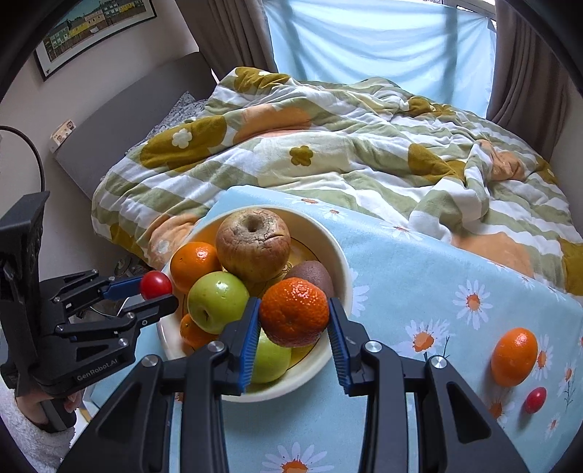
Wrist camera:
the spot at (166, 166) range from camera (centimeters)	65.7
the spot at (463, 123) range from camera (centimeters)	59.7
the spot at (448, 401) range from camera (centimeters)	4.4
the spot at (315, 168) range from camera (centimeters)	58.1
